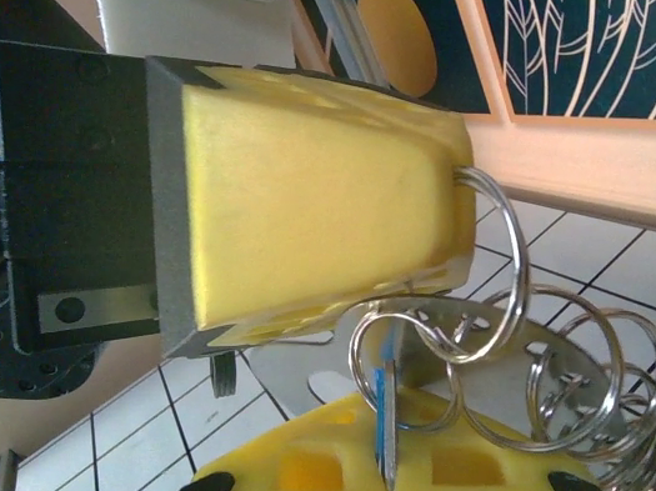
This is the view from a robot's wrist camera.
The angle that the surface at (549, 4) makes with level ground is 89°.
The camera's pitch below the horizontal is 26°.
